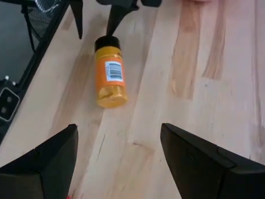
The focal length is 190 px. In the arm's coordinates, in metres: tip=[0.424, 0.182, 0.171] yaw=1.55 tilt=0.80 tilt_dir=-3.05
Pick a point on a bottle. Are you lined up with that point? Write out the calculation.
Bottle: at (110, 71)
Spot straight below the gripper: (127, 167)
Gap right in the image ≈ -0.019 m
Gap up in the image ≈ 0.129 m
Image right, in the arm's axes = (cos(yaw), sin(yaw)) = (cos(1.55), sin(1.55)) = (0.021, 1.000)
Image up, in the arm's axes = (-sin(yaw), cos(yaw)) = (-1.000, 0.021)
Move = gap right * image right + gap up * image up = -0.019 * (0.021, 1.000) + 0.129 * (-1.000, 0.021) = (-0.129, -0.016) m
Target = tip + move = (0.424, 0.182) + (-0.129, -0.016) = (0.295, 0.166) m
Length of the move = sqrt((-0.129)^2 + (-0.016)^2) = 0.130 m
Lined up (within 0.02 m)? 0.130 >= 0.02, so no
